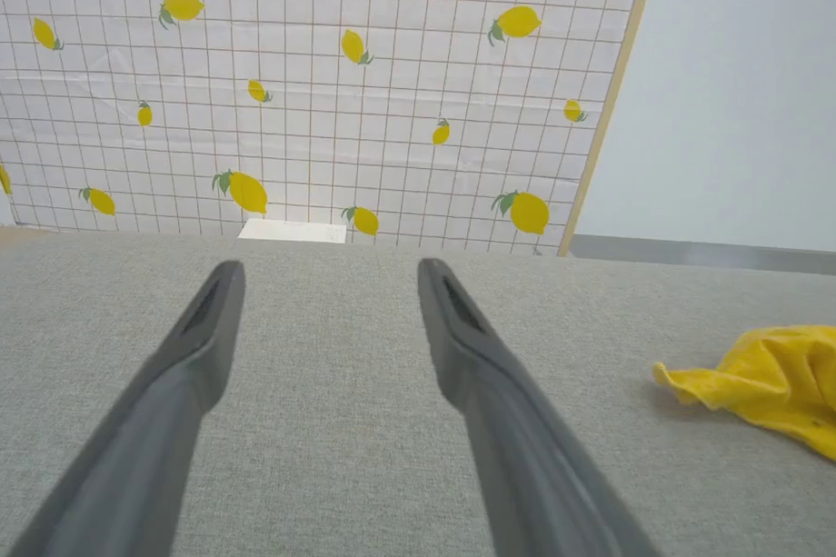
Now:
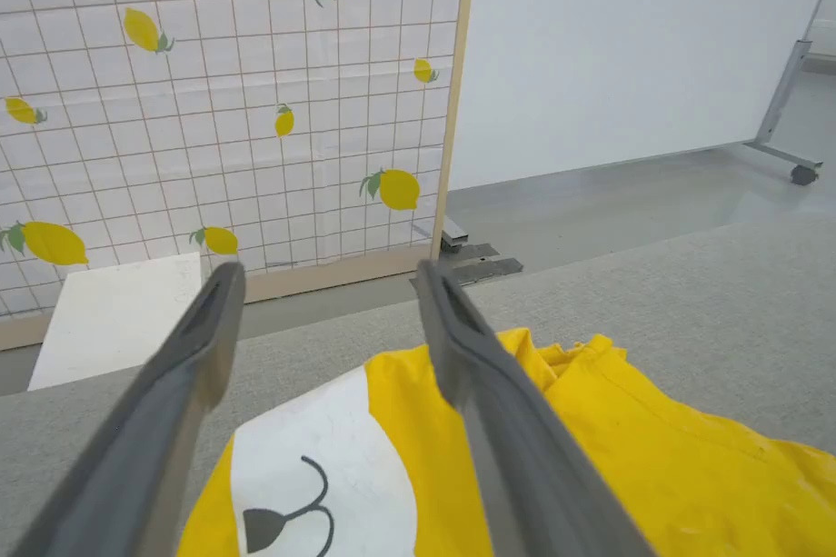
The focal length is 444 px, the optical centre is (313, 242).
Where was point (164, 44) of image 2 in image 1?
[365, 59]
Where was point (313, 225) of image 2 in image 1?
[443, 227]
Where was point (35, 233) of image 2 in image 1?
[238, 182]
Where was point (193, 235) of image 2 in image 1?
[345, 211]
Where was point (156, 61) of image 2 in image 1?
[356, 70]
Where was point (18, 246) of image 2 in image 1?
[223, 188]
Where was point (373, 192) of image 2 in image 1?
[504, 209]
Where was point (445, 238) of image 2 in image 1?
hidden
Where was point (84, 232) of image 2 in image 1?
[270, 189]
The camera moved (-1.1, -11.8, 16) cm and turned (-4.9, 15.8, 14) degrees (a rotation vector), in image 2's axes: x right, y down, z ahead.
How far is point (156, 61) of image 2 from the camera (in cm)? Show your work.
Match in image 1: (356, 70)
Lens distortion: small
With the camera's turn undone = (356, 70) rotated by (4.9, -15.8, -14) degrees = (182, 30)
Shift in y = 30 - 61 = -31 px
Pixels from centre = 30 - 242 = -212 px
Depth = (focal length * move down - pixels from centre * move ahead) / shift = (444 * (-11.8) - (-212) * 16) / (-31) = (-5239.2 - (-3392)) / (-31) = -1847.2 / (-31) = 59.6 cm
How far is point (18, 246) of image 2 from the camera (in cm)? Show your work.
Match in image 1: (223, 188)
Lens distortion: small
With the camera's turn undone = (223, 188) rotated by (4.9, -15.8, -14) degrees = (66, 184)
Shift in y = 184 - 246 = -62 px
Pixels from centre = 184 - 242 = -58 px
Depth = (focal length * move down - pixels from centre * move ahead) / shift = (444 * (-11.8) - (-58) * 16) / (-62) = (-5239.2 - (-928)) / (-62) = -4311.2 / (-62) = 69.5 cm
